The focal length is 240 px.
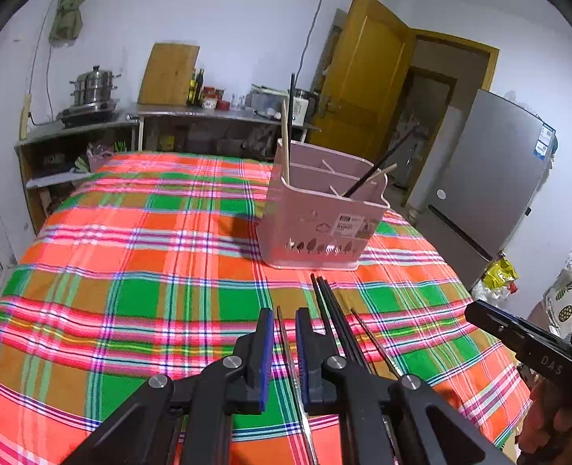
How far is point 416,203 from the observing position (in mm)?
2930

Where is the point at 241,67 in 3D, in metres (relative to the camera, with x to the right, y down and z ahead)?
(-0.313, -1.182, 1.412)

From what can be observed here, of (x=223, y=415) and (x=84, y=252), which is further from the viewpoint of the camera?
(x=84, y=252)

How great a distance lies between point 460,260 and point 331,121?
1.289 metres

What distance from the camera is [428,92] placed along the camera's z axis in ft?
8.776

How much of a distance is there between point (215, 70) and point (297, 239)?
161.7 centimetres

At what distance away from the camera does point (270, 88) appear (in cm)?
146.8

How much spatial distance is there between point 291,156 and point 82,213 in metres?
0.330

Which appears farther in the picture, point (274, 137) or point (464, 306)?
point (274, 137)

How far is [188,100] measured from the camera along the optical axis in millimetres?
1347

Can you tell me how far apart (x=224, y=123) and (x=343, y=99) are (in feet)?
2.906

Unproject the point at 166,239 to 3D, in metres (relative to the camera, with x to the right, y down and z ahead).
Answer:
(-0.155, 0.007, 0.288)

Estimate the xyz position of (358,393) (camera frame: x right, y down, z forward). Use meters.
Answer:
(0.022, 0.048, 0.058)

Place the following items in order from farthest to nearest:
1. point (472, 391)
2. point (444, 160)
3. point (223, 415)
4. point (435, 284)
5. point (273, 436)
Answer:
point (444, 160) → point (435, 284) → point (472, 391) → point (273, 436) → point (223, 415)

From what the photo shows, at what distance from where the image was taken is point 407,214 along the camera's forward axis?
2814 mm

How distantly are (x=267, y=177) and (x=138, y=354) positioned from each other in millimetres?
474

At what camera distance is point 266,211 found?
0.336 metres

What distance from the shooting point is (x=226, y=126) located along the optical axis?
1559 millimetres

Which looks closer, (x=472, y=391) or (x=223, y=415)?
(x=223, y=415)

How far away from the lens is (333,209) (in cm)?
27.8

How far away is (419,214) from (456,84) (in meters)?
1.869

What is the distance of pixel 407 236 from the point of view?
489mm

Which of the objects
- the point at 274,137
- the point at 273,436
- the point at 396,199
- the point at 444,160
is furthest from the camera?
the point at 396,199
